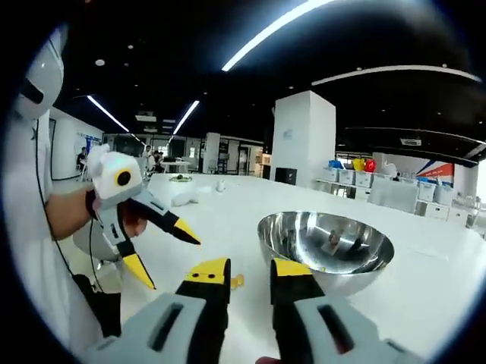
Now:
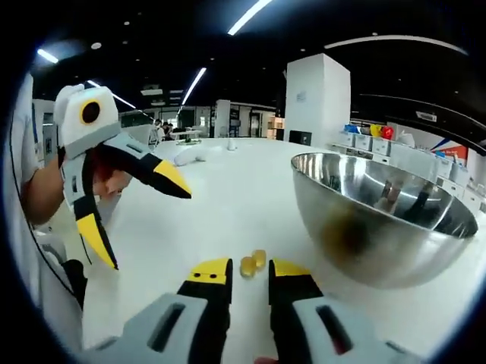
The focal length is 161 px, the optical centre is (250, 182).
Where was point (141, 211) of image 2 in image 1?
[154, 246]
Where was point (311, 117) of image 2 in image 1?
[297, 154]
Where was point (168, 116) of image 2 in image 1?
[160, 144]
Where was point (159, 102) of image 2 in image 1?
[152, 129]
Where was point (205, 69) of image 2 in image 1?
[198, 102]
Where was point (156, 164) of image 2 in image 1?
[175, 220]
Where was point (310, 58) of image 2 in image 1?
[297, 95]
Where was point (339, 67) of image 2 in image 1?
[325, 104]
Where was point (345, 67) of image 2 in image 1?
[331, 102]
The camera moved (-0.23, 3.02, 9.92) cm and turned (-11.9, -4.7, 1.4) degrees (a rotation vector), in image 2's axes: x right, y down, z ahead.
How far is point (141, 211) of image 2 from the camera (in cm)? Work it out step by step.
Same point in image 1: (154, 246)
Lens distortion: too large to triangulate
Depth by eye ~ 20.0 cm
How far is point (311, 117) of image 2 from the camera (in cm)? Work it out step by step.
Same point in image 1: (297, 154)
Lens distortion: too large to triangulate
Depth by eye ~ 254.2 cm
